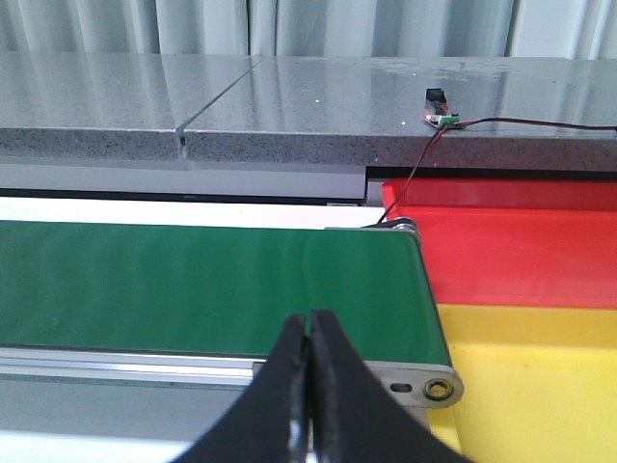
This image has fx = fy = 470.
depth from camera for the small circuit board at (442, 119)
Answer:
Around 55.0 centimeters.
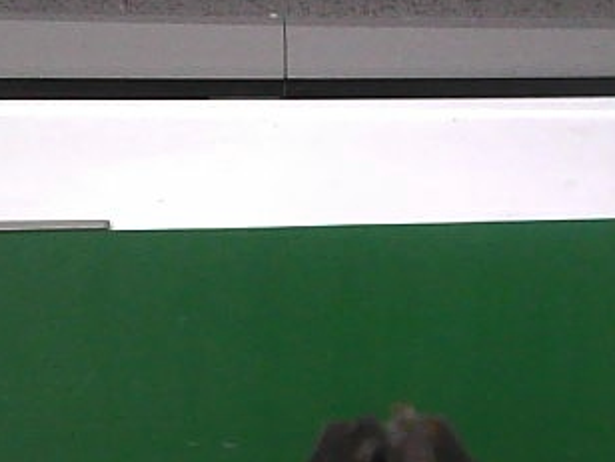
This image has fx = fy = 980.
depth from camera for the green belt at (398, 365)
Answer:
Around 35.7 centimeters.
